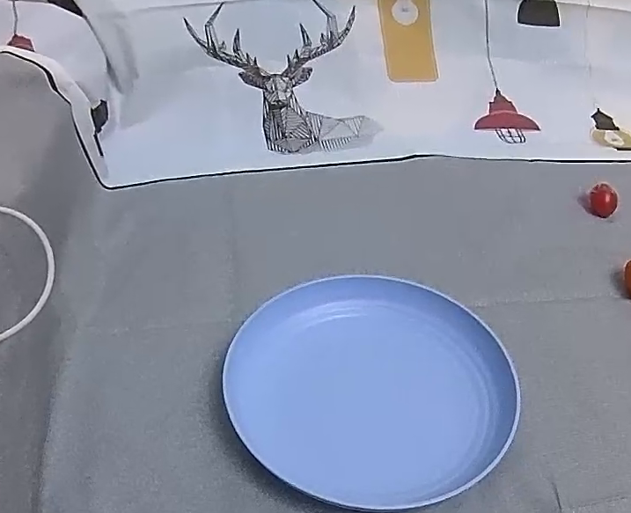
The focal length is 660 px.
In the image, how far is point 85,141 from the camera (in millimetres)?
591

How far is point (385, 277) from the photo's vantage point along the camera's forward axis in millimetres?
491

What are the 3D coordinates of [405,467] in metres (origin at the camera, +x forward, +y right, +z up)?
(0.388, 0.058, -0.128)

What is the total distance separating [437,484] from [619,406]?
161 mm

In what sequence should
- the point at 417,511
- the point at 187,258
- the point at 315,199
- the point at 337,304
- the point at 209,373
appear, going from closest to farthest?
the point at 417,511 < the point at 209,373 < the point at 337,304 < the point at 187,258 < the point at 315,199

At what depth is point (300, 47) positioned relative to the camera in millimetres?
710

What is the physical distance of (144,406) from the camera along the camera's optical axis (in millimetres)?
425

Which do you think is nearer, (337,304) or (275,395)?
(275,395)

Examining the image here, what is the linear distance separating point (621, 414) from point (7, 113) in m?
0.508

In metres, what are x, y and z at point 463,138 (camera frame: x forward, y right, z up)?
(0.695, 0.161, 0.132)

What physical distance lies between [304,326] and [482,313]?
0.467 feet

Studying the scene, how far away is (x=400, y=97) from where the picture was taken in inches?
28.27

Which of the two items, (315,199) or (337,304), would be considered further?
(315,199)

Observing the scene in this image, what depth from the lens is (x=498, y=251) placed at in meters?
0.557

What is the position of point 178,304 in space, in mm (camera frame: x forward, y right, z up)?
(504, -107, -36)

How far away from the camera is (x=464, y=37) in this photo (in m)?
0.724

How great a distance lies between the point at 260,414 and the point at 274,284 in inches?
5.36

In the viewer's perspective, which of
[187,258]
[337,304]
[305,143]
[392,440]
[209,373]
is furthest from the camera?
[305,143]

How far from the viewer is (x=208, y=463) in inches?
15.42

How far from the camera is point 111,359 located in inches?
18.02

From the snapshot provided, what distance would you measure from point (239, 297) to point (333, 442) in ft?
0.506

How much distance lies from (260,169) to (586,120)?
39.3 cm

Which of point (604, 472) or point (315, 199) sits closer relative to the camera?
point (604, 472)
